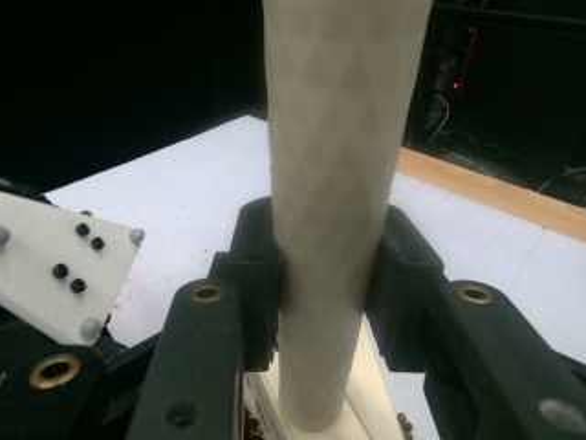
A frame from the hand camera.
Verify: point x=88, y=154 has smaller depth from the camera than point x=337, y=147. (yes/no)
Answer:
no
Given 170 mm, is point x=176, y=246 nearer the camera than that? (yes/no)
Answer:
no
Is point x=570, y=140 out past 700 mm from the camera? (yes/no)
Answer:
yes
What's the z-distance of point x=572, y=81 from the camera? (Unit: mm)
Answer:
1418 mm
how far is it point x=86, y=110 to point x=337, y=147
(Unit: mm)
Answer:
1139 mm
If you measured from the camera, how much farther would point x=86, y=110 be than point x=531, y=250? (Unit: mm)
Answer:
685 mm
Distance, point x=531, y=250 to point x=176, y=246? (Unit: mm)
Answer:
302 mm
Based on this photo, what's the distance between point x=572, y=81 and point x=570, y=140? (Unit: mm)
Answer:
210 mm
